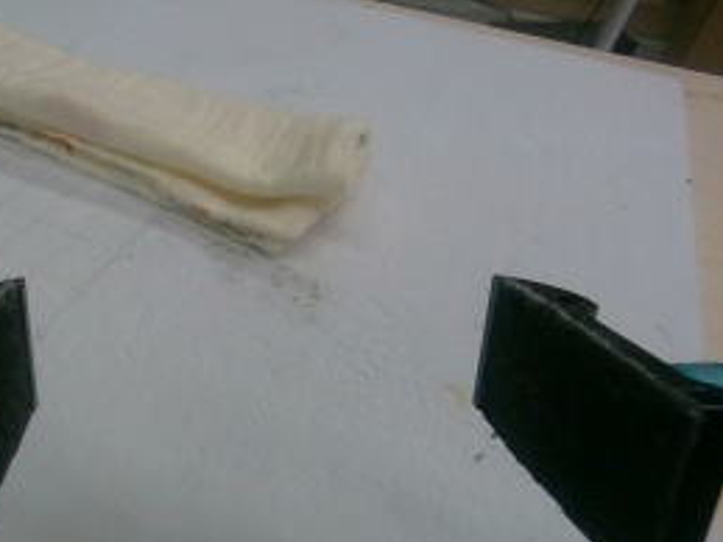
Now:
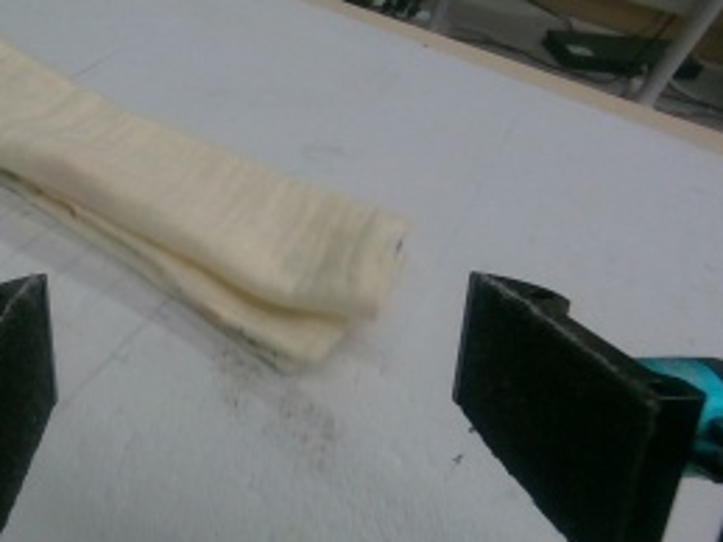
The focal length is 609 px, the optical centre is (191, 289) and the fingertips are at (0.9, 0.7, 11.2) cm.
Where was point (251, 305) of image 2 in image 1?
[236, 203]
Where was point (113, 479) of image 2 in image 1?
[130, 343]
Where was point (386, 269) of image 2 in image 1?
[351, 152]
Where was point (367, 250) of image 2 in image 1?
[333, 140]
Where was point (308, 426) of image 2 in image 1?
[297, 290]
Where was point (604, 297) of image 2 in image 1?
[546, 180]
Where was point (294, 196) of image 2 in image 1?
[268, 117]
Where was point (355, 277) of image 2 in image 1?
[325, 160]
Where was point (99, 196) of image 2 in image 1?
[95, 125]
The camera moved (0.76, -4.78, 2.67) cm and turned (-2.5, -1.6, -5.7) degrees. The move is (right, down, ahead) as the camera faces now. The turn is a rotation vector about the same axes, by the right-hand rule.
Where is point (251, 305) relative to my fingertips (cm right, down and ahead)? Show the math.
Same point in image 1: (236, 203)
Lens distortion: small
With the camera's turn undone = (236, 203) rotated by (2.5, 1.6, 5.7) degrees = (263, 181)
Shift in y = 181 - 305 = -124 px
Pixels from centre = 181 - 289 = -108 px
Depth = (focal length × move down - pixels from centre × move ahead) / shift = (609 × (-4.78) - (-108) × 2.67) / (-124) = (-2911.02 - (-288.36)) / (-124) = -2622.66 / (-124) = 21.2 cm
Right of the camera = (x - centre x) × depth / focal length = (251 - 191) × 21.2 / 609 = 2.1 cm
Down from the camera = (y - centre y) × depth / focal length = (305 - 289) × 21.2 / 609 = 0.6 cm
From the fingertips = (right, down, depth) - fingertips = (2.1, 0.6, 21.2) - (0.9, 0.7, 11.2) = (1.2, -0.1, 10.0) cm
Between the fingers? no
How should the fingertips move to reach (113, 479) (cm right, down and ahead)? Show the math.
Same point in image 1: (130, 343)
Lens distortion: small
With the camera's turn undone = (130, 343) rotated by (2.5, 1.6, 5.7) degrees = (144, 311)
Shift in y = 311 - 479 = -168 px
Pixels from centre = 311 - 289 = 22 px
Depth = (focal length × move down - pixels from centre × move ahead) / shift = (609 × (-4.78) - 22 × 2.67) / (-168) = (-2911.02 - 58.74) / (-168) = -2969.76 / (-168) = 17.7 cm
Right of the camera = (x - centre x) × depth / focal length = (113 - 191) × 17.7 / 609 = -2.3 cm
Down from the camera = (y - centre y) × depth / focal length = (479 - 289) × 17.7 / 609 = 5.5 cm
From the fingertips = (right, down, depth) - fingertips = (-2.3, 5.5, 17.7) - (0.9, 0.7, 11.2) = (-3.2, 4.8, 6.5) cm
Between the fingers? no
